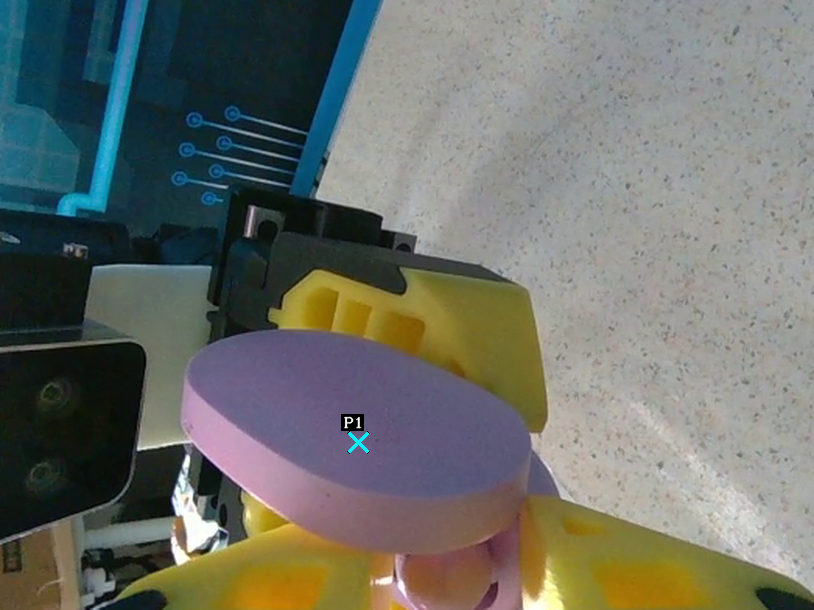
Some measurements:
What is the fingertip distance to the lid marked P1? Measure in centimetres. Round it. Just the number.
2

